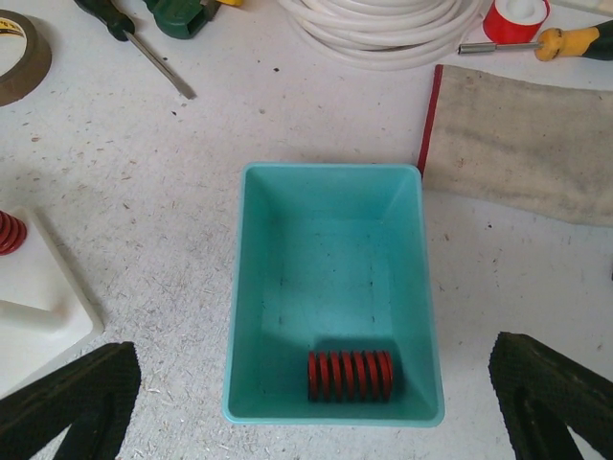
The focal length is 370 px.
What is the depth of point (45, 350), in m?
0.252
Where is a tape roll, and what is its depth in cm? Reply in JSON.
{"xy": [513, 21], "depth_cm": 33.6}
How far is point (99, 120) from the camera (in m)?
0.323
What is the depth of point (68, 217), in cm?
28.9
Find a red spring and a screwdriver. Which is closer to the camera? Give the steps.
Red spring: at (356, 373), depth ≈ 22.7 cm
Screwdriver: at (120, 24), depth ≈ 34.2 cm
Depths: 22.7 < 34.2
Answer: red spring
